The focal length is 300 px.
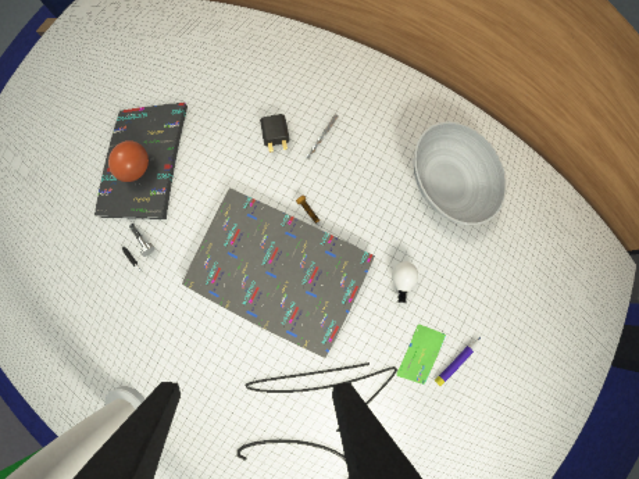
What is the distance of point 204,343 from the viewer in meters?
0.40

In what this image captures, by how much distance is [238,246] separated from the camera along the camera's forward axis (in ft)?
1.32

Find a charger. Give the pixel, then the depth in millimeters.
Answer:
(274, 131), 427 millimeters

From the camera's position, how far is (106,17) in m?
0.50

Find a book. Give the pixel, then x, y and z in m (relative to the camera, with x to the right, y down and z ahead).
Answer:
(278, 272), at (-0.056, 0.046, 0.400)

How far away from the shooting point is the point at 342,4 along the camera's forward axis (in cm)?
46.5

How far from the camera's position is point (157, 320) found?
40.0 centimetres

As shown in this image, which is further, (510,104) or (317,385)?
(510,104)

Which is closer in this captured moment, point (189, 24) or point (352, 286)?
point (352, 286)

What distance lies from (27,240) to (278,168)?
55.8 cm

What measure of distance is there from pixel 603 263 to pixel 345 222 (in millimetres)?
623

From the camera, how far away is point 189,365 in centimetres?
39.3

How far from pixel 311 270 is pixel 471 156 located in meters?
0.33

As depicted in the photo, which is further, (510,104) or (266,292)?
(510,104)

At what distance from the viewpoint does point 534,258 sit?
44.7 centimetres

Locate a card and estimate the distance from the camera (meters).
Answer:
(421, 354), 0.413 meters

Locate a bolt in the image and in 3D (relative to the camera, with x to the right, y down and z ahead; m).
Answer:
(307, 208), at (-0.017, -0.044, 0.426)

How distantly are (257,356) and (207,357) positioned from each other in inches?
3.06

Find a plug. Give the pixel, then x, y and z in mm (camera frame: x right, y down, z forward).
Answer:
(131, 258), at (-298, 29, 403)

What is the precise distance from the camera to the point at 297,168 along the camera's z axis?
0.45 m

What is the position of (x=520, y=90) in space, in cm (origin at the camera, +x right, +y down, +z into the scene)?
(39.4, -28.5, 43.3)

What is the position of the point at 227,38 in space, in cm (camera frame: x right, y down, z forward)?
(-17.3, -41.2, 48.3)

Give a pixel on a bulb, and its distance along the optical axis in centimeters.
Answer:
[404, 279], 39.3 centimeters
